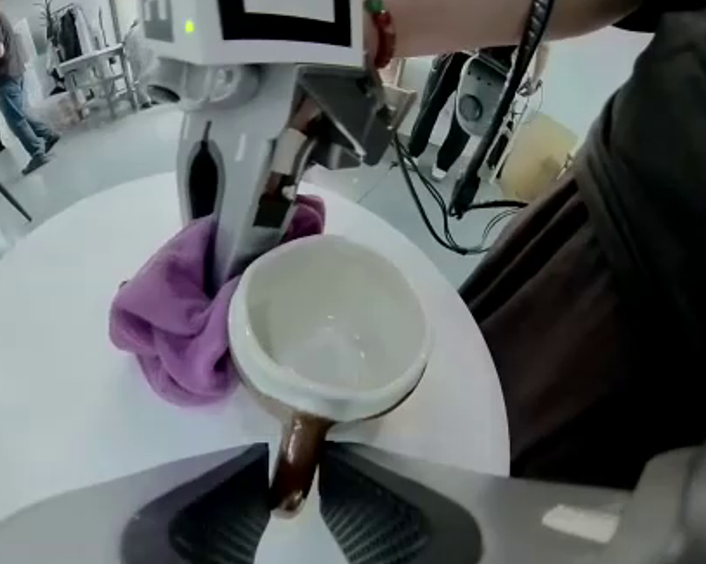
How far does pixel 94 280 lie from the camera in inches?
6.11

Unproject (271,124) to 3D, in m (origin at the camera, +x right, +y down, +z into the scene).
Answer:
(-0.028, -0.062, 0.092)

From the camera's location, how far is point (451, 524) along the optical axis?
5.0cm

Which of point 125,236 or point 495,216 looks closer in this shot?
point 125,236

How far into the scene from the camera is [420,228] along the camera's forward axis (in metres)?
1.682

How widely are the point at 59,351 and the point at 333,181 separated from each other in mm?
1810

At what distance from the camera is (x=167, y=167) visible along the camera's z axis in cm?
147.7

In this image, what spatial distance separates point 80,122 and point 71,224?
3.492m

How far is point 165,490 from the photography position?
4.5 cm

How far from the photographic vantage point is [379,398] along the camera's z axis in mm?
99

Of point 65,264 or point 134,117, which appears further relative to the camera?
point 134,117

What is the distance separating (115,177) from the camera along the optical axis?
129.5cm

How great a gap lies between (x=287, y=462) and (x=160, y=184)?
0.321 meters

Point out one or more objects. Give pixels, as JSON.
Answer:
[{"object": "upright mug", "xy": [330, 332]}]

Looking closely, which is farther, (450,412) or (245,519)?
(450,412)

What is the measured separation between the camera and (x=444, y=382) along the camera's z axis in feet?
0.638

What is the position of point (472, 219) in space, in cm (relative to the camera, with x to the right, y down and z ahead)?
(87.9, -46.1, 193.7)

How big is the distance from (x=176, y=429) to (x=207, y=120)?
173 mm
